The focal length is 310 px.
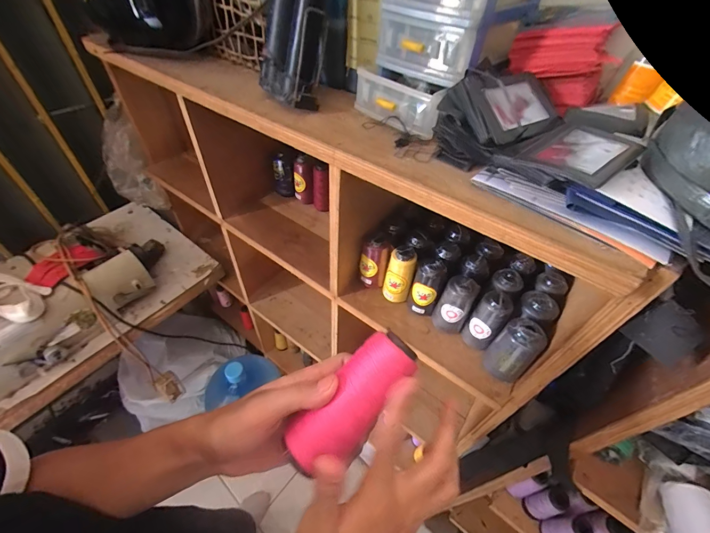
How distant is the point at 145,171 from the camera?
32.58 inches

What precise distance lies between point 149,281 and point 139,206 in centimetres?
38.6

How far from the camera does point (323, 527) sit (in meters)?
0.191

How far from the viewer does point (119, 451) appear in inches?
10.62

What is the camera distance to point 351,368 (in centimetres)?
22.7

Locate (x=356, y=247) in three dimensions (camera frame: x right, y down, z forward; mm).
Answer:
(2, -33, 548)

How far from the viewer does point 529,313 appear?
46.0 centimetres

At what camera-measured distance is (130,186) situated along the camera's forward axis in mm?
850

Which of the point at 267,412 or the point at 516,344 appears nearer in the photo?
the point at 267,412

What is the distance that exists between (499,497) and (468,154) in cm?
71.2

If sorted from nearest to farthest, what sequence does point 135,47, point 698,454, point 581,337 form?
point 581,337 < point 698,454 < point 135,47

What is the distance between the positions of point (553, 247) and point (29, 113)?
1238 millimetres

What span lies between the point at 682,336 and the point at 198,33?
792 mm

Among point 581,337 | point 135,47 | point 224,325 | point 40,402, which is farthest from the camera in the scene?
point 224,325

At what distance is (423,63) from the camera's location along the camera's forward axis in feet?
1.225

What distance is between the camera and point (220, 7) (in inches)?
19.65

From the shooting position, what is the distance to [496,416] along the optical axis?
20.56 inches

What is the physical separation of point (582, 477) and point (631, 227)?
382 mm

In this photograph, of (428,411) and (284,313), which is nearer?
(428,411)

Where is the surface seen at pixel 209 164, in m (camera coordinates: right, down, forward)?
(-0.293, -0.206, 0.628)

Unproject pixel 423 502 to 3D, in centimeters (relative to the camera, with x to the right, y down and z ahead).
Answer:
(4.7, 16.2, 21.4)

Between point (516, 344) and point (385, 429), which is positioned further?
point (516, 344)
